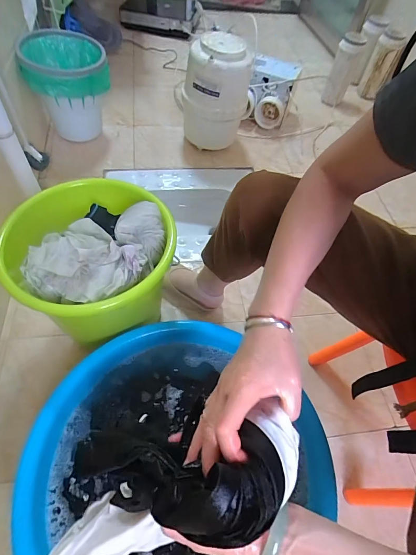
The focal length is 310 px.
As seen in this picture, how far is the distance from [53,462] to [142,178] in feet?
2.98

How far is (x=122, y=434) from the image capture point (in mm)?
354

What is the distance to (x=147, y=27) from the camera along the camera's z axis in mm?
1665

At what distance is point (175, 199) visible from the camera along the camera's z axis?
3.739 ft

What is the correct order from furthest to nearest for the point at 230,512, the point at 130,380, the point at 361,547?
the point at 130,380 → the point at 361,547 → the point at 230,512

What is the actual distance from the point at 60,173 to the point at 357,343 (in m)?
1.07

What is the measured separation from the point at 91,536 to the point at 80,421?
28.5 centimetres

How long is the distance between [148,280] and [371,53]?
1609mm

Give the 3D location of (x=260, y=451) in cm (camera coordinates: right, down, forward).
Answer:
(4.5, 15.2, 27.4)

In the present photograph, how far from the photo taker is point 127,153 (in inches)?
46.54

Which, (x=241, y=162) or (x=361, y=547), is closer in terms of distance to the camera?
(x=361, y=547)

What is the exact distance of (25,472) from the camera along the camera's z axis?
52.0 centimetres

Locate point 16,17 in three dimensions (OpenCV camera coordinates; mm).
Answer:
(-478, -651, 780)

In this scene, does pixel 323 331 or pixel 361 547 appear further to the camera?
pixel 323 331

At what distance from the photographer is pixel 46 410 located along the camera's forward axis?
22.32 inches

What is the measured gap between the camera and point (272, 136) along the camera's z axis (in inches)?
52.09

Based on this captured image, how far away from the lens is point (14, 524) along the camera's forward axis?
1.567 feet

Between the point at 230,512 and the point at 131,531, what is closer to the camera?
the point at 230,512

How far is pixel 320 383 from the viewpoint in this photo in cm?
77.4

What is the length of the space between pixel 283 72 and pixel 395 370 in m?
1.27

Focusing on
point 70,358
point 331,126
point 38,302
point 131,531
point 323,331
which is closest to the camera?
point 131,531

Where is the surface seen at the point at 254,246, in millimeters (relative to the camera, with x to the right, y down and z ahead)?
(73, -50, 495)

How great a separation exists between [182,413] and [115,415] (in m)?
0.12
